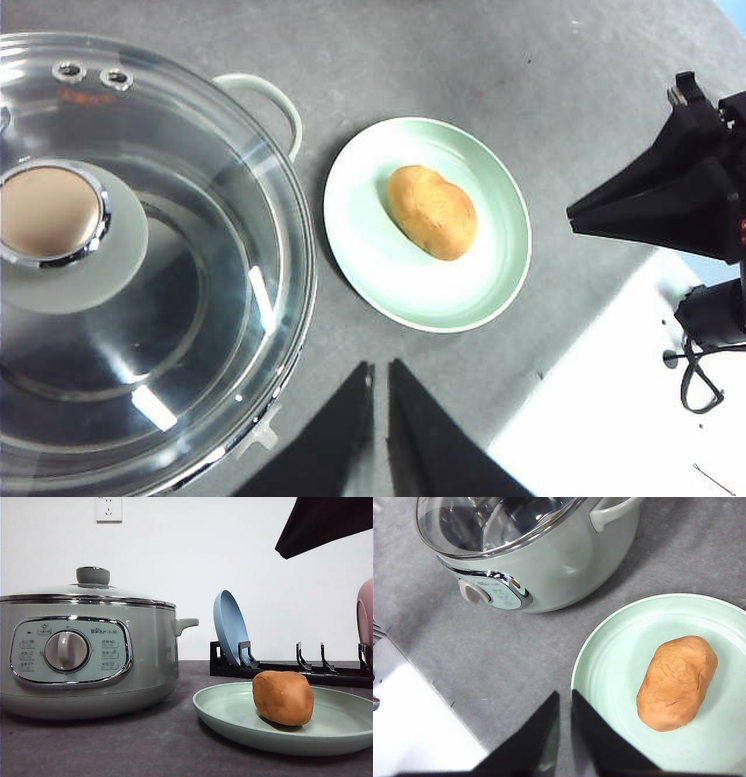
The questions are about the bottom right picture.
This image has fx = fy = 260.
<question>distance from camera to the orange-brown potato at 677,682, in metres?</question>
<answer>roughly 0.217 metres</answer>
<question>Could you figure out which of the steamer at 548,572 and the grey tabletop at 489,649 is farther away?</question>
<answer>the grey tabletop</answer>
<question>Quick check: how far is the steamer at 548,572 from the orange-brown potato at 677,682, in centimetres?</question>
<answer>roughly 15.7 centimetres</answer>
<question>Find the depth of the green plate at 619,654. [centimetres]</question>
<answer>roughly 29.8 centimetres</answer>
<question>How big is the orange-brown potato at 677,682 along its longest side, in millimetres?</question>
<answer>roughly 88 millimetres</answer>
